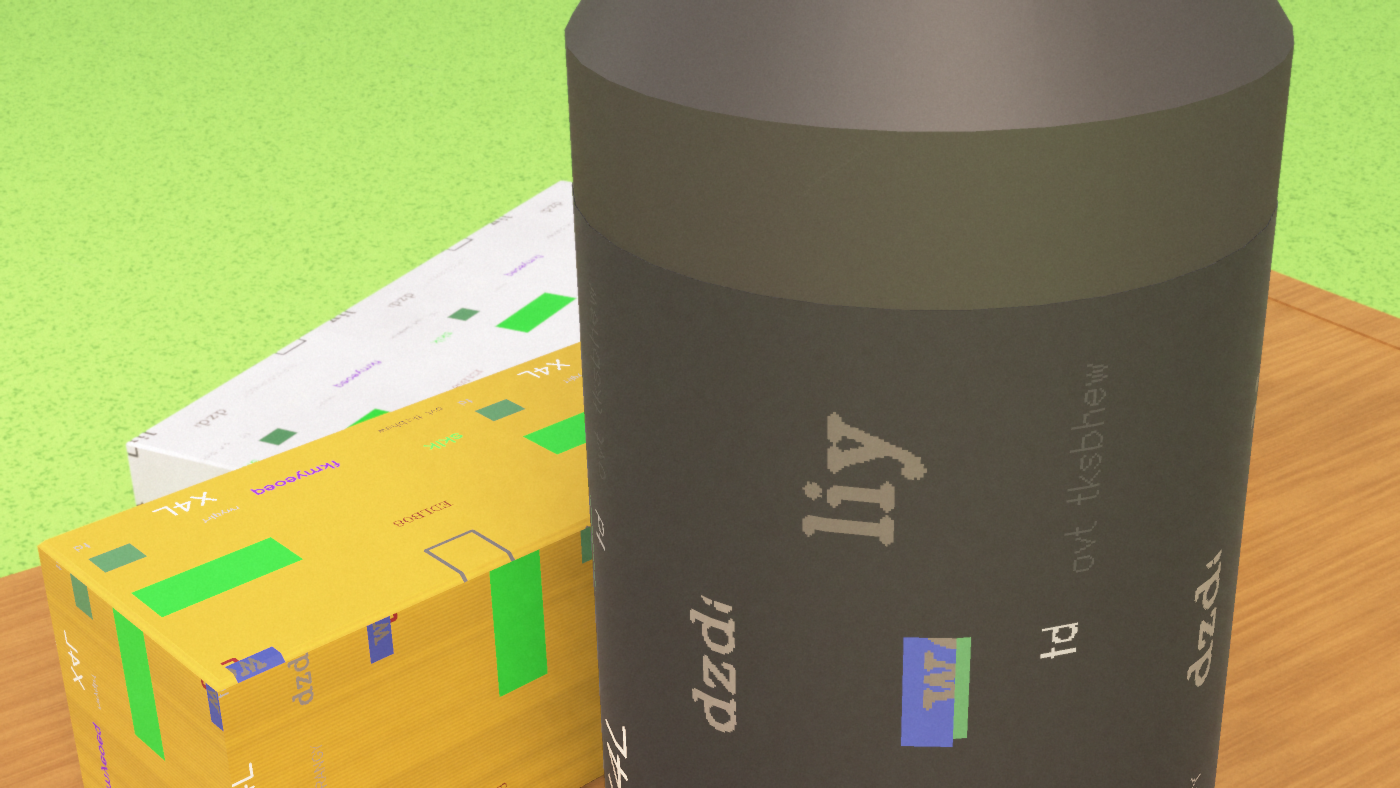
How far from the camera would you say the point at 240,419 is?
676 mm

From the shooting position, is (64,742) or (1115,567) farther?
(64,742)

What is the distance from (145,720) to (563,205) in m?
0.646

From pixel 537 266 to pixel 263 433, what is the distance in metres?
0.167

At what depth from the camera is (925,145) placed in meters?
0.153

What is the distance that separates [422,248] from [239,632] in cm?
76.4

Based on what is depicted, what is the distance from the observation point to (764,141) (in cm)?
15.7

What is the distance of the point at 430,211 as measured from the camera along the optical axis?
1015 mm

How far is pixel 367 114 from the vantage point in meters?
1.168

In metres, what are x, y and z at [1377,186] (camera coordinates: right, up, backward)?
(0.349, 0.107, -1.015)

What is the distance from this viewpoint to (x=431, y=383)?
698 millimetres

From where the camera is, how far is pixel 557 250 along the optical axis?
2.665 ft

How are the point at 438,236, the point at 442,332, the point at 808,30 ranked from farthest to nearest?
the point at 438,236, the point at 442,332, the point at 808,30

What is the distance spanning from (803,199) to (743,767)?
0.058 metres

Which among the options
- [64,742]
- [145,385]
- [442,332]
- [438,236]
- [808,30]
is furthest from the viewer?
[438,236]

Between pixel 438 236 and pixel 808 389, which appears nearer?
pixel 808 389

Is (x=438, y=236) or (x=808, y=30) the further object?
(x=438, y=236)

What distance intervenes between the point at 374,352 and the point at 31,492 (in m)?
0.146

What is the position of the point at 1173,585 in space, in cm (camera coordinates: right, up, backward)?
(4.3, -1.7, -17.9)

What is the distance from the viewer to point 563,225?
83.8 cm

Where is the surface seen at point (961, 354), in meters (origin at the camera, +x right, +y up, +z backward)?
(0.021, 0.003, -0.161)

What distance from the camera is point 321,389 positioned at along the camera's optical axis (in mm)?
696

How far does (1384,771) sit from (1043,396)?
11.5cm
